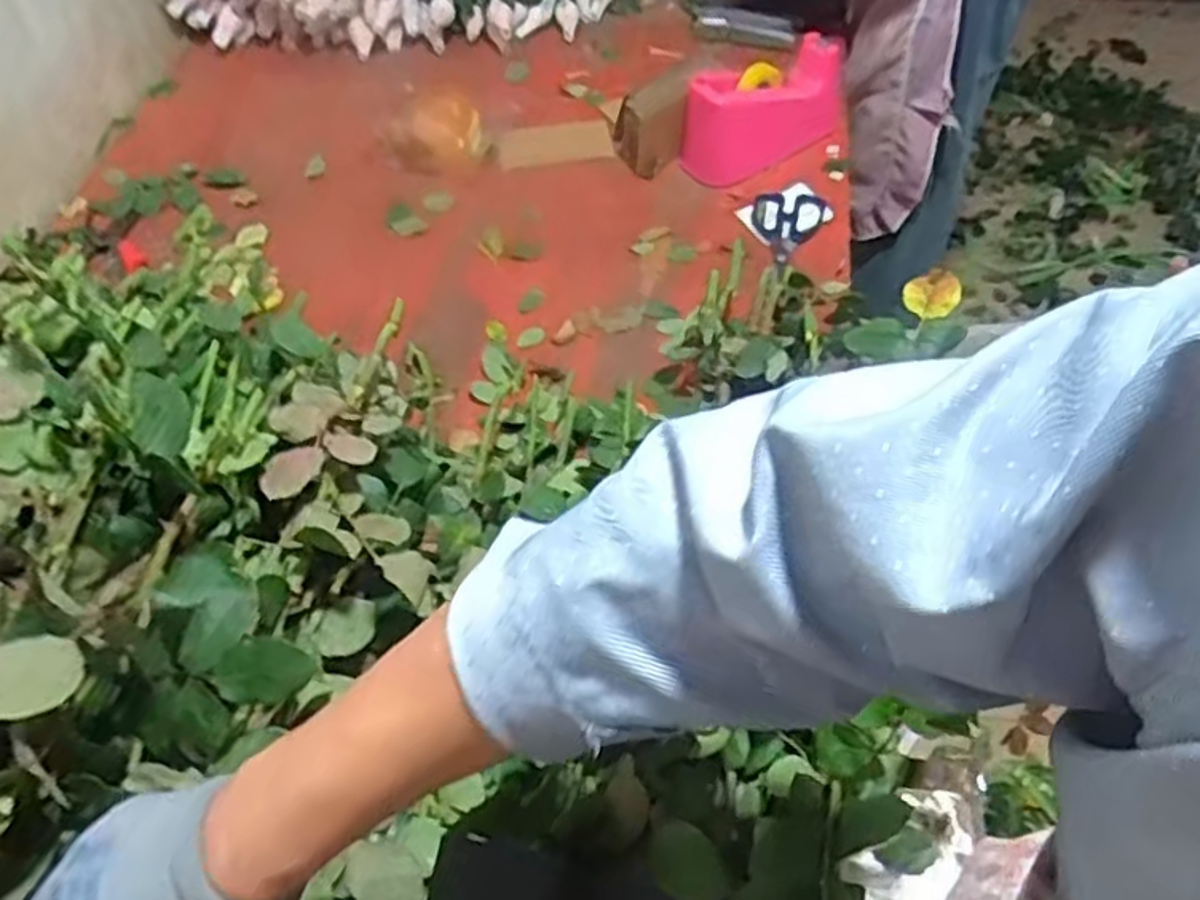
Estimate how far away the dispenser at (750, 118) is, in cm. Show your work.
Opposite edges: (679, 145), (842, 87)
Actual size ≈ 20.4 cm
Size in the image = √((842 − 679)² + (145 − 87)²) = 173 px
Focal length ≈ 910 px
Distance from the camera = focal length × actual size / size in the image = 910 × 20.4 / 173 = 107.3 cm
